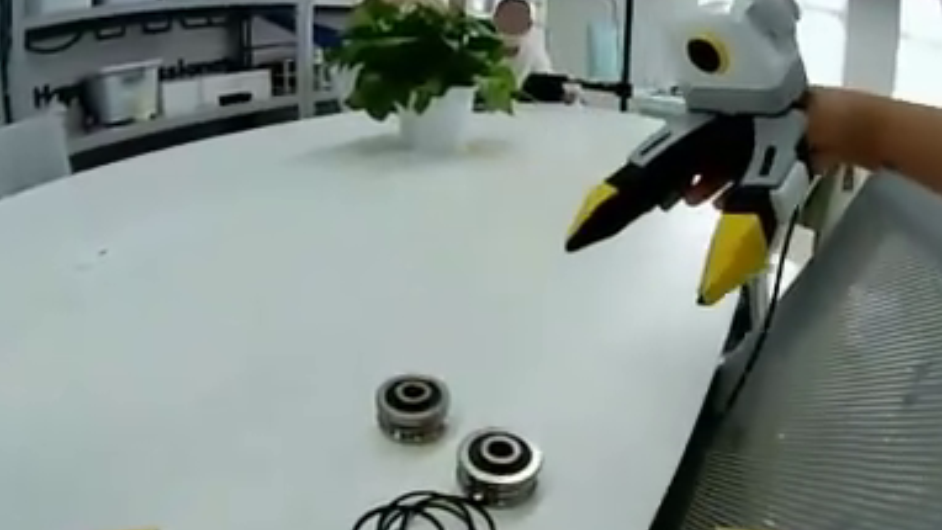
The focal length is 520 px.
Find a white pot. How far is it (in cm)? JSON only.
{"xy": [432, 131], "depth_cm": 93.5}
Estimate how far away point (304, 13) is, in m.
2.25
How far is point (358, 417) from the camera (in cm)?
29.5
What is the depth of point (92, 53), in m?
1.89
